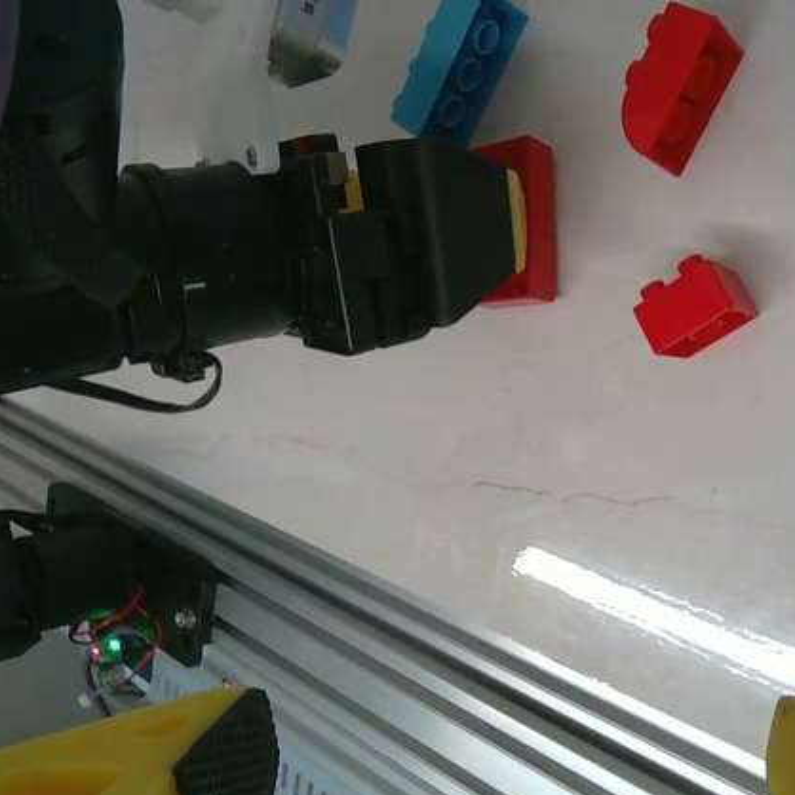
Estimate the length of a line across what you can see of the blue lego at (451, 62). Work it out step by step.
Actual span ≈ 3.8 cm
Opposite edges: (418, 47), (499, 85)
Span in pixels = sqrt((499 - 418)^2 + (85 - 47)^2) = 89 px
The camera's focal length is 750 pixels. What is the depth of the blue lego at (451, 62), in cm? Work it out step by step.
Distance from the camera = focal length * actual span / span in pixels = 750 * 3.8 / 89 = 32.0 cm
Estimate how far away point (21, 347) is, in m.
0.198
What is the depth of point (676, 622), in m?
0.296
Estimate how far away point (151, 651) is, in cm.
50.2
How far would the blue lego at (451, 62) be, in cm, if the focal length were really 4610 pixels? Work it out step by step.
Distance from the camera = focal length * actual span / span in pixels = 4610 * 3.8 / 89 = 196.8 cm
